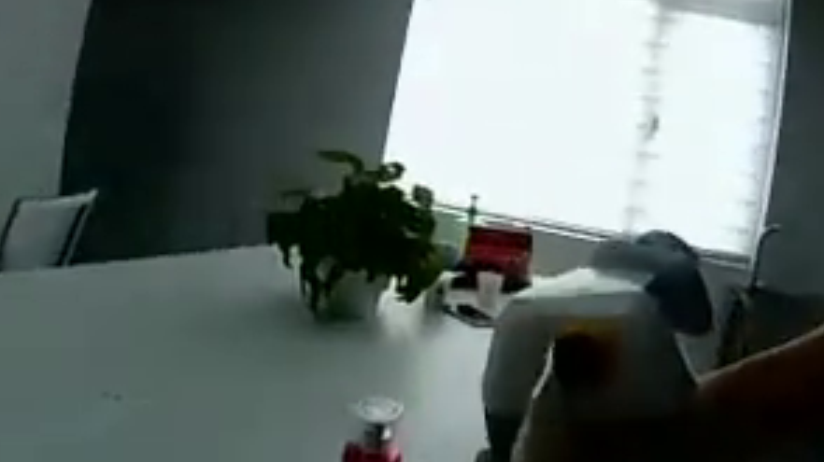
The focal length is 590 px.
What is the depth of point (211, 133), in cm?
296.8
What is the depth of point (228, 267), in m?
1.428
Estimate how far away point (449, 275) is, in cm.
148.0
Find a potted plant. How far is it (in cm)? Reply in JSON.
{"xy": [360, 239], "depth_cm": 113.8}
